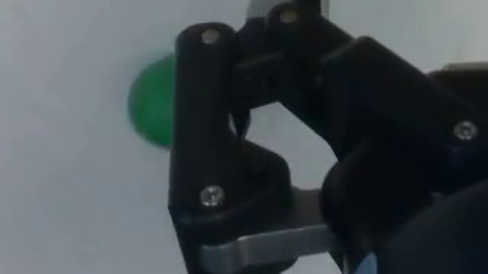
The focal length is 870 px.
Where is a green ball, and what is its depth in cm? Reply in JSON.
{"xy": [149, 105], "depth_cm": 40.6}
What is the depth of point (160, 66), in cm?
41.8
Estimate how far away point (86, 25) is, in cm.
41.2
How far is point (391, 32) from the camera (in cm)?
42.6
